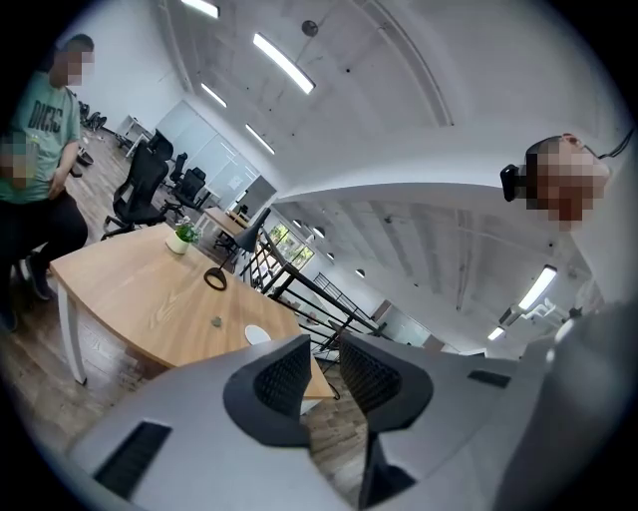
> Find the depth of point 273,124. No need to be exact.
About 368 centimeters
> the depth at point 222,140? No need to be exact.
About 377 centimeters
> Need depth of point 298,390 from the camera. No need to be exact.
About 8 centimeters
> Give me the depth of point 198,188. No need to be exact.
About 264 centimeters
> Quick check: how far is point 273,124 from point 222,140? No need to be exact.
About 184 centimeters
